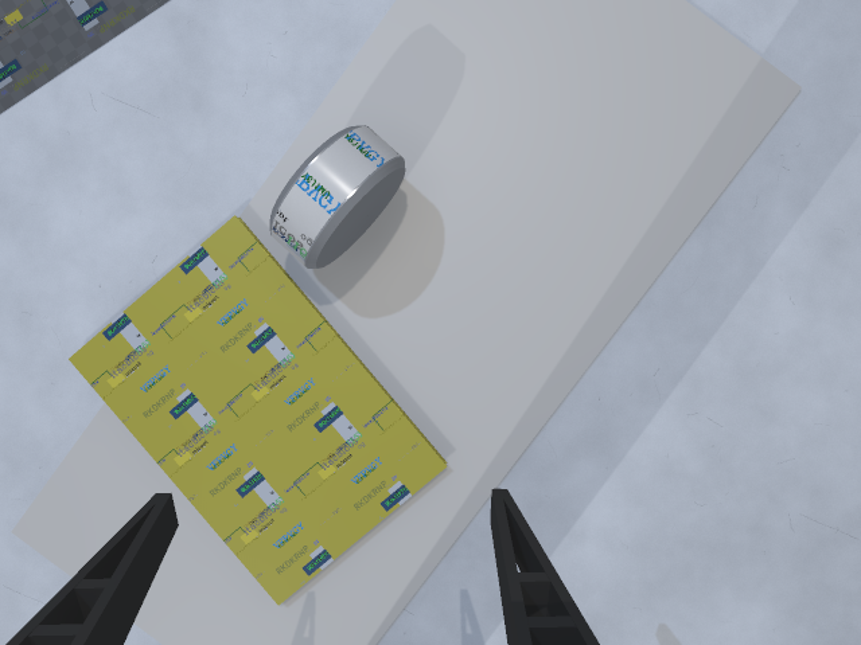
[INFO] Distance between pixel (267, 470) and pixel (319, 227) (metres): 0.173
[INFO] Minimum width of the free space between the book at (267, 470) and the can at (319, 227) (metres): 0.024
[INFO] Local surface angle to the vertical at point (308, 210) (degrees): 69
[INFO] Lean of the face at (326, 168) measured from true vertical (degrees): 81
